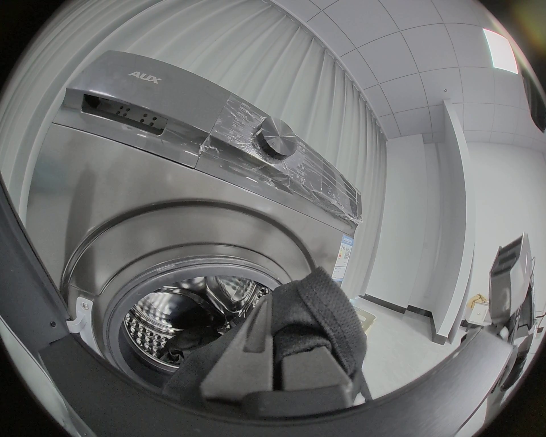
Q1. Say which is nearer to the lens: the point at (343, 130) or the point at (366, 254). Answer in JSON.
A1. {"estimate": "point at (343, 130)"}

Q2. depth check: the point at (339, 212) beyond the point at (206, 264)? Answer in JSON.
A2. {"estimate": true}

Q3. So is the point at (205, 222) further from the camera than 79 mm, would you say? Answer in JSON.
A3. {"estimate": true}

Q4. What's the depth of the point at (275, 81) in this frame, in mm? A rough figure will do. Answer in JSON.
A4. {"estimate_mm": 768}

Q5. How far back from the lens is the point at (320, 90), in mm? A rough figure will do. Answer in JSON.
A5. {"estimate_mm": 1024}

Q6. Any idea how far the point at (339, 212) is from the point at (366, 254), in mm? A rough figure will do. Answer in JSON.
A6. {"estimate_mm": 1917}

